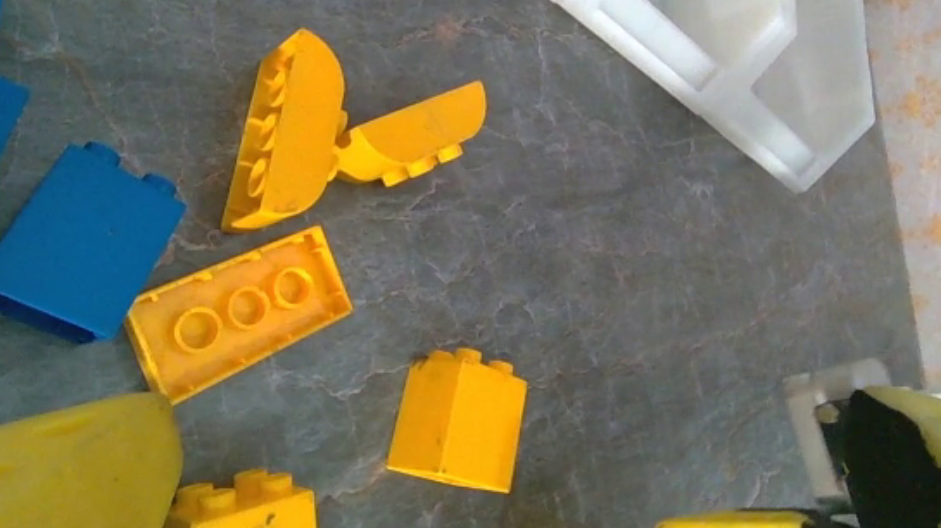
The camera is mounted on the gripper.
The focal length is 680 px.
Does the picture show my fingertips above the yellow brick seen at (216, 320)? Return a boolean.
False
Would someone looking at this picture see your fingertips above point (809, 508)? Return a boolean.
True
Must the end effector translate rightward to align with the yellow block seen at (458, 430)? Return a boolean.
False
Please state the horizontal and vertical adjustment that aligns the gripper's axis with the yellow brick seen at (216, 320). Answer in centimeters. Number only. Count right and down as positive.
[-8.5, 5.2]
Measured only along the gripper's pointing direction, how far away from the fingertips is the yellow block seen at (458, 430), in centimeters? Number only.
9.5
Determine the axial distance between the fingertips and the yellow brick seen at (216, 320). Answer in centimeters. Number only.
8.9
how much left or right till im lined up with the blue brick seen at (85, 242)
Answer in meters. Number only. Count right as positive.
-0.102
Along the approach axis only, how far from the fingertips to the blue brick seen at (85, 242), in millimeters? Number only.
69
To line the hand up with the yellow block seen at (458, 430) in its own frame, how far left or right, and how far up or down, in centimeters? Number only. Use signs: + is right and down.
[-1.6, 10.2]
